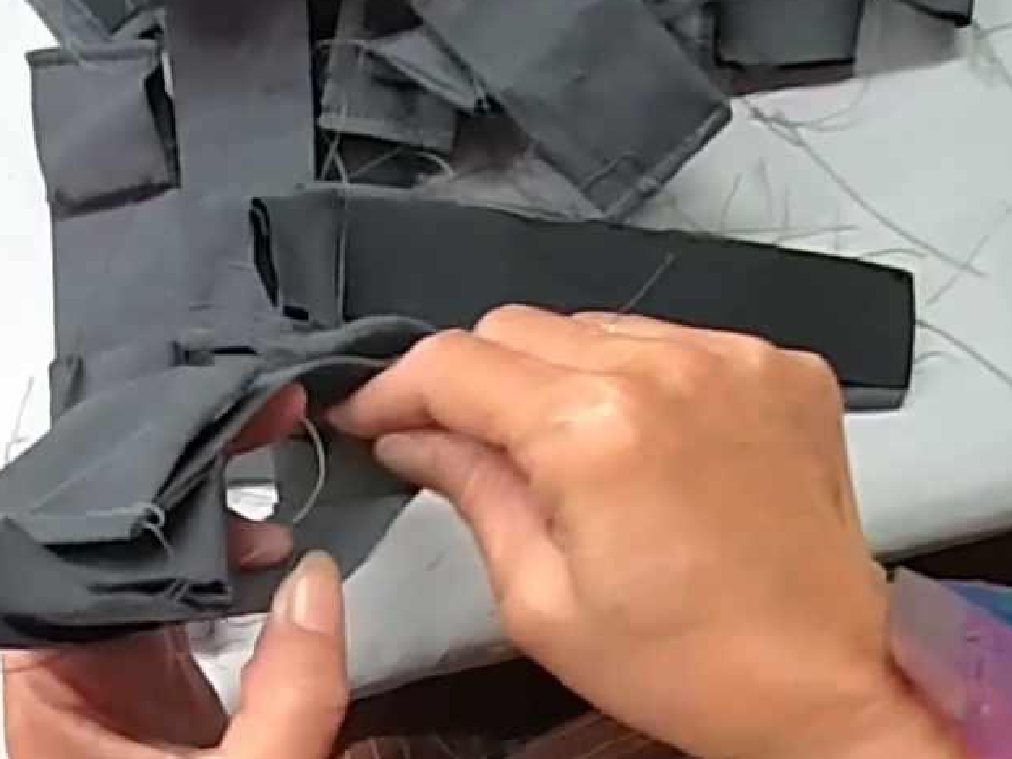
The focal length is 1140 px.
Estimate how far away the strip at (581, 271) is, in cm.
34.4
